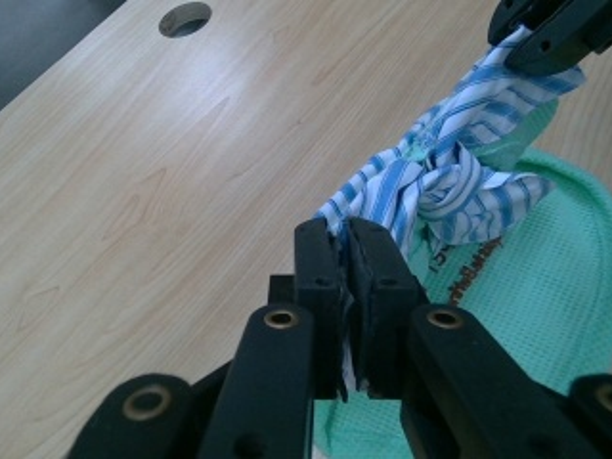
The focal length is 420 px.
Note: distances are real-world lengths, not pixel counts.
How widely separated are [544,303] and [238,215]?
0.16 metres

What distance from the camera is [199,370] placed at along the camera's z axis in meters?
0.20

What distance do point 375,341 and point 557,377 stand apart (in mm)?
142

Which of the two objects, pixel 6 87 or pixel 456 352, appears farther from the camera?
pixel 6 87

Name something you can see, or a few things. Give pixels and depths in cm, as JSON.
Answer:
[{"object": "striped cloth", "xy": [446, 173], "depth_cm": 11.6}, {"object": "pouch", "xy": [547, 295], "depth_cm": 19.2}]

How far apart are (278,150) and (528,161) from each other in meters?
0.14

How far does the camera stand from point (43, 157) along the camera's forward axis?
0.30 meters

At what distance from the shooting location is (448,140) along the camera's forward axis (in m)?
0.12

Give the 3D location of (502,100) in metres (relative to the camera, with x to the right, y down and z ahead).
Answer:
(0.065, -0.043, 0.139)

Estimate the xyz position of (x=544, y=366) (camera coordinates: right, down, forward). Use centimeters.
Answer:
(10.1, 5.8, 17.8)

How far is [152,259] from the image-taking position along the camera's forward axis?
0.24m

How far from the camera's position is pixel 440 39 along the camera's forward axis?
0.957 ft

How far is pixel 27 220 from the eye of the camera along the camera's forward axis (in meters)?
0.27

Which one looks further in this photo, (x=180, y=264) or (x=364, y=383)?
(x=180, y=264)

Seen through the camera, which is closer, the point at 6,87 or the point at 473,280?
the point at 473,280

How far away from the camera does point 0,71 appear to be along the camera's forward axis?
1.27 metres

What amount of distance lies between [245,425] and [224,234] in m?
0.20

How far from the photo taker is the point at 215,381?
68mm
